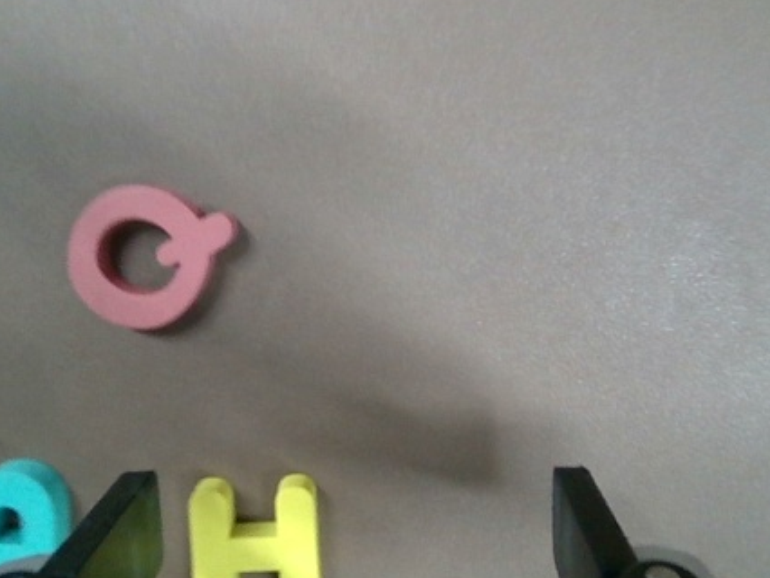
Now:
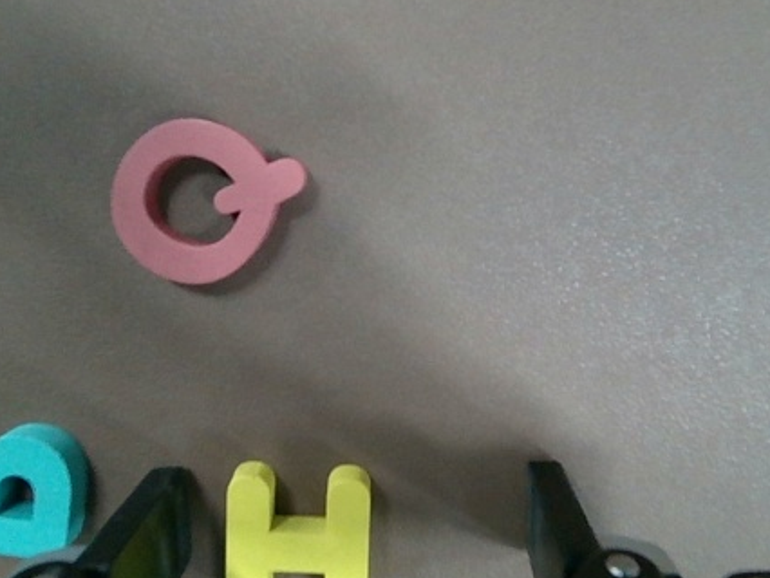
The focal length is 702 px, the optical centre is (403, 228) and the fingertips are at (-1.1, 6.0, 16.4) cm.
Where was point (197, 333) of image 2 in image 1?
[154, 367]
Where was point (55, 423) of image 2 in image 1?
[36, 458]
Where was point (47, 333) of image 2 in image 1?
[23, 380]
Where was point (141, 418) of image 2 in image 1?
[110, 446]
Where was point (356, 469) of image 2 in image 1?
[302, 478]
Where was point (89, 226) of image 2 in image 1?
[51, 285]
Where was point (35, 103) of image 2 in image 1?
out of view
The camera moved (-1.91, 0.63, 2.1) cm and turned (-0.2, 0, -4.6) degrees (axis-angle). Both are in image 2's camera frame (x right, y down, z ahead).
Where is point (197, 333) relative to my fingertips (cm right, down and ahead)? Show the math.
In image 1: (154, 367)
Lens distortion: small
With the camera's turn undone = (154, 367) rotated by (0.2, 0, 4.6) degrees = (144, 344)
Disparity in x = 144 - 197 = -53 px
Pixels from centre = 144 - 403 = -259 px
Depth = (focal length · move right - pixels from centre · move ahead) / disparity = (702 · (-1.91) - (-259) · 2.1) / (-53) = (-1340.82 - (-543.9)) / (-53) = -796.92 / (-53) = 15.0 cm
Right of the camera = (x - centre x) · depth / focal length = (197 - 403) · 15.0 / 702 = -4.4 cm
Down from the camera = (y - centre y) · depth / focal length = (333 - 228) · 15.0 / 702 = 2.2 cm
Offset = (right, down, depth) - fingertips = (-4.4, 2.2, 15.0) - (-1.1, 6.0, 16.4) = (-3.3, -3.8, -1.4) cm
Is that point where the fingertips would close? no
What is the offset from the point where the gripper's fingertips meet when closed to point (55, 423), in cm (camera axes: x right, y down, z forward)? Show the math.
In image 1: (36, 458)
Lens distortion: small
With the camera's turn undone = (36, 458) rotated by (0.2, 0, 4.6) degrees = (19, 425)
Disparity in x = 19 - 55 = -36 px
Pixels from centre = 19 - 403 = -384 px
Depth = (focal length · move right - pixels from centre · move ahead) / disparity = (702 · (-1.91) - (-384) · 2.1) / (-36) = (-1340.82 - (-806.4)) / (-36) = -534.42 / (-36) = 14.8 cm
Right of the camera = (x - centre x) · depth / focal length = (55 - 403) · 14.8 / 702 = -7.3 cm
Down from the camera = (y - centre y) · depth / focal length = (423 - 228) · 14.8 / 702 = 4.1 cm
Offset = (right, down, depth) - fingertips = (-7.3, 4.1, 14.8) - (-1.1, 6.0, 16.4) = (-6.2, -1.9, -1.6) cm
Is that point where the fingertips would close? no
